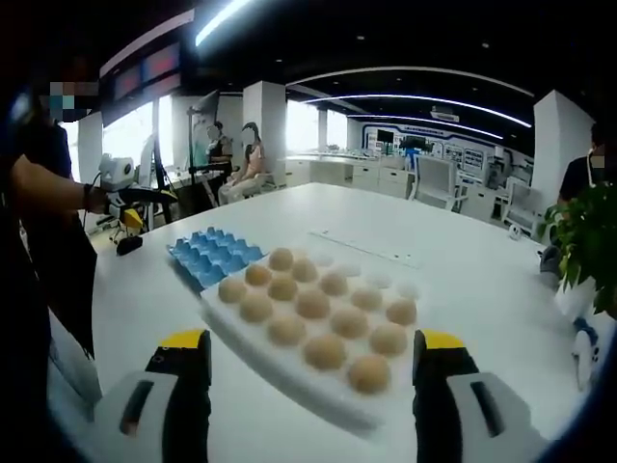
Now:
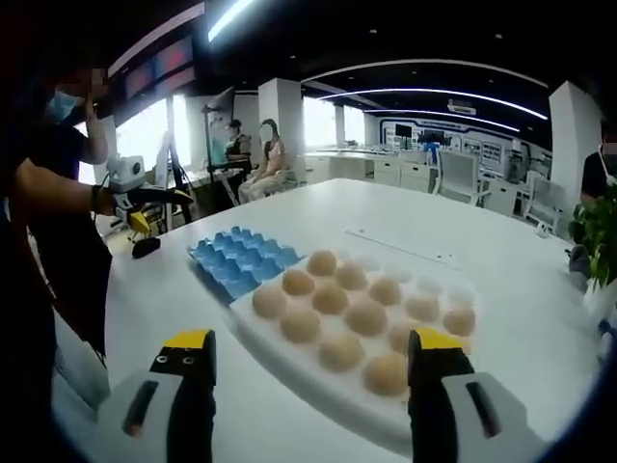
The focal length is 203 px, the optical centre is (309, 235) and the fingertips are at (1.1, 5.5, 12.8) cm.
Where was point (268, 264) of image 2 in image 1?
[236, 260]
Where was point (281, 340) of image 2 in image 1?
[241, 323]
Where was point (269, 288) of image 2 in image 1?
[233, 279]
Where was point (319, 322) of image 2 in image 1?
[273, 309]
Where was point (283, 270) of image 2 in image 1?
[248, 264]
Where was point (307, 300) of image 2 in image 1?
[263, 289]
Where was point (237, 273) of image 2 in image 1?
[208, 267]
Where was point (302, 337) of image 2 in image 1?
[257, 320]
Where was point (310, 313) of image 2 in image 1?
[265, 300]
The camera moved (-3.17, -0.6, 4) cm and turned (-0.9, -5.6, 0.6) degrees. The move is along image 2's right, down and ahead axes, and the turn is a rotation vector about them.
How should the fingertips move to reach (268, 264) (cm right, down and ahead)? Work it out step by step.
In image 1: (236, 260)
Lens distortion: too large to triangulate
Depth ≈ 32.3 cm
Right of the camera ≈ -6.7 cm
Down from the camera ≈ 4.7 cm
Offset = (right, down, depth) − fingertips = (-6.7, 4.7, 32.3) − (1.1, 5.5, 12.8) = (-7.8, -0.8, 19.5) cm
Between the fingers? no
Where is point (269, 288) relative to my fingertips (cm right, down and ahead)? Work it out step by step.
In image 1: (233, 279)
Lens distortion: too large to triangulate
Depth ≈ 25.0 cm
Right of the camera ≈ -5.2 cm
Down from the camera ≈ 6.7 cm
Offset = (right, down, depth) − fingertips = (-5.2, 6.7, 25.0) − (1.1, 5.5, 12.8) = (-6.3, 1.2, 12.2) cm
Between the fingers? no
